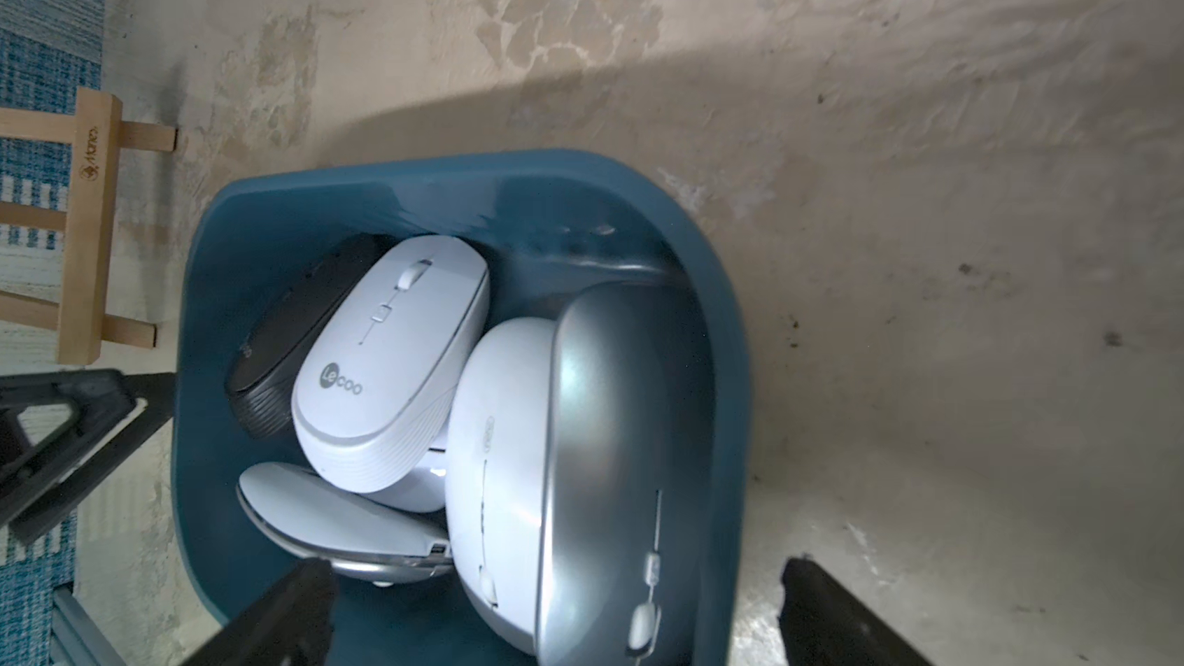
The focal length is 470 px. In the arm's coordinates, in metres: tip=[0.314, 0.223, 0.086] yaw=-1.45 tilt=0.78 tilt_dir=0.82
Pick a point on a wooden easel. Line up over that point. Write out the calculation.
Wooden easel: at (81, 321)
Spot straight below the gripper: (678, 507)
Offset right in the picture ≈ -0.441 m
Offset up in the picture ≈ 0.077 m
Picture right, in the arm's axes = (cos(yaw), sin(yaw)) = (cos(-1.45), sin(-1.45)) = (0.121, -0.993)
Picture up, in the arm's axes = (-sin(yaw), cos(yaw)) = (0.993, 0.121)
Move = offset right * picture right + offset up * picture up = -0.441 * (0.121, -0.993) + 0.077 * (0.993, 0.121) = (0.023, 0.447) m
Goal = tip + move = (0.314, 0.223) + (0.023, 0.447) = (0.337, 0.670) m
Distance to move = sqrt(0.023^2 + 0.447^2) = 0.448 m
Lined up before moving (within 0.02 m)? 0.448 >= 0.02, so no
